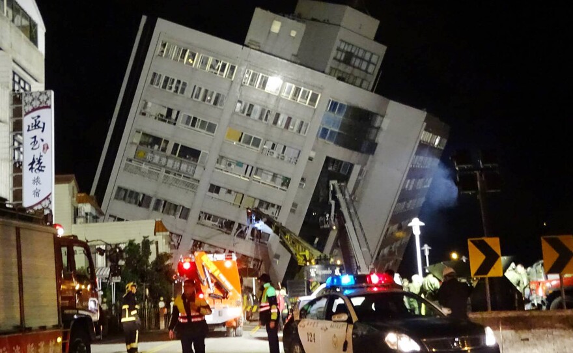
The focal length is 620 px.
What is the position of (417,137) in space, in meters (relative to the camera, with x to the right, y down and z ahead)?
(11.69, -3.53, 55.69)

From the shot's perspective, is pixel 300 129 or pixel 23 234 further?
pixel 300 129

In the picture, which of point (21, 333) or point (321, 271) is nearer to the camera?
point (21, 333)

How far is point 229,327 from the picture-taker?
62.9 ft

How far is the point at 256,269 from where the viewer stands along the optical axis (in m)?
52.5

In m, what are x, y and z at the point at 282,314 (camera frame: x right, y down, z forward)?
(-0.14, 4.55, 20.56)

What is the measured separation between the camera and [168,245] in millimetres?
45656

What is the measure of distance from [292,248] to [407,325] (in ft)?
63.8

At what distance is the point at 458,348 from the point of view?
7.77 m

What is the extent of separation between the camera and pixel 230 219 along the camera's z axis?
52281 millimetres

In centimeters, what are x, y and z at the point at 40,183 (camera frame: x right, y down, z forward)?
(-849, 26, 2141)

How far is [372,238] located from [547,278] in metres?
40.0

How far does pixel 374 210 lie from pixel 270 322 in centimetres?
4581

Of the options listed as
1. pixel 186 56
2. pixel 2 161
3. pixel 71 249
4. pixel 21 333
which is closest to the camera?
pixel 21 333

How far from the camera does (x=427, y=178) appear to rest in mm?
70812

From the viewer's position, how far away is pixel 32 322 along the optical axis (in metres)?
9.16

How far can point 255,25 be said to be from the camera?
5603 cm

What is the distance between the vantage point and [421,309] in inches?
369

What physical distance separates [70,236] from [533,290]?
50.7 feet

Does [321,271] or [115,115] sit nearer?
[321,271]

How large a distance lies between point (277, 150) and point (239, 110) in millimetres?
4667

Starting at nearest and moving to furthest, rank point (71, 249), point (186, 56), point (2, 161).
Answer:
1. point (71, 249)
2. point (2, 161)
3. point (186, 56)

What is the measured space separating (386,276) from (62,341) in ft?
25.6
